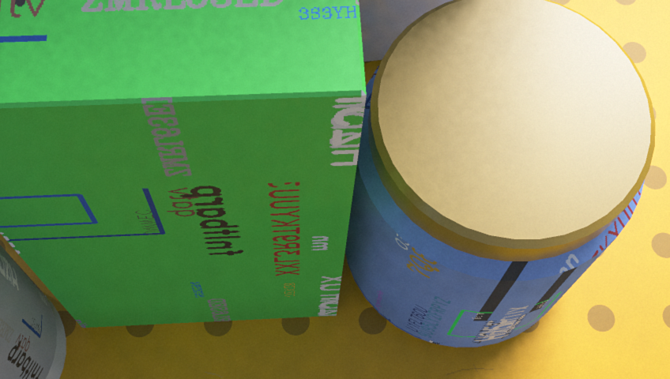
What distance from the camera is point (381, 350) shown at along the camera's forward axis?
0.35 m

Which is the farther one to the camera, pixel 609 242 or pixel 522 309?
pixel 522 309

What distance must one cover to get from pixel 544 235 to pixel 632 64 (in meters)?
0.06

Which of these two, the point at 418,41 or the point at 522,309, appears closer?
the point at 418,41

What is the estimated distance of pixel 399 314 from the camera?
0.34 metres

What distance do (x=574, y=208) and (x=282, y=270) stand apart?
0.09m

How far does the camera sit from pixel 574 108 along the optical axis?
0.889 ft

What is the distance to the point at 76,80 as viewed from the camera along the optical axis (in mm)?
193

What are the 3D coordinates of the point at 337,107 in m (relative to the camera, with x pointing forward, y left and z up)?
(0.199, -0.001, 0.017)

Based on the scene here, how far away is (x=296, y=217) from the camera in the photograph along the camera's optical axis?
0.26 meters

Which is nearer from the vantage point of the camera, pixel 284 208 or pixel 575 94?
pixel 284 208

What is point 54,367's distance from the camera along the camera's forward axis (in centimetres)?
33.7

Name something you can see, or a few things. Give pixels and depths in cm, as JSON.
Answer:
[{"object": "jar", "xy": [494, 166], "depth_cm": 26.3}]

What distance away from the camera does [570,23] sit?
0.28 m

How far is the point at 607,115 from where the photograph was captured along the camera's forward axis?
27.0 centimetres

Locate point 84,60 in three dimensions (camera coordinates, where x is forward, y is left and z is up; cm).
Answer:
(19.5, 5.1, 2.6)
